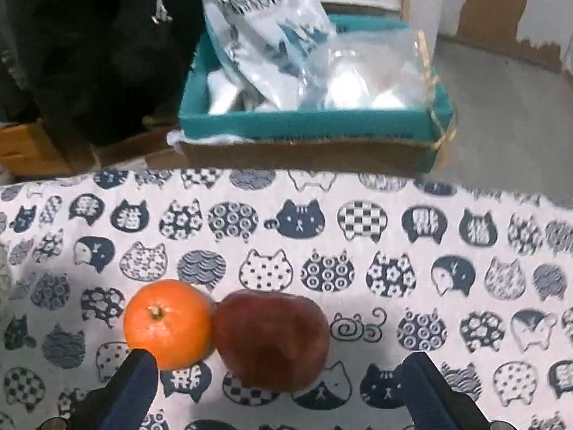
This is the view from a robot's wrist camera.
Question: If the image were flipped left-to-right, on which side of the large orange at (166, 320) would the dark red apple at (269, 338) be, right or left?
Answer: left

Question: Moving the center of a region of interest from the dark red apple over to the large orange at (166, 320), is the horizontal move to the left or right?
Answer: left

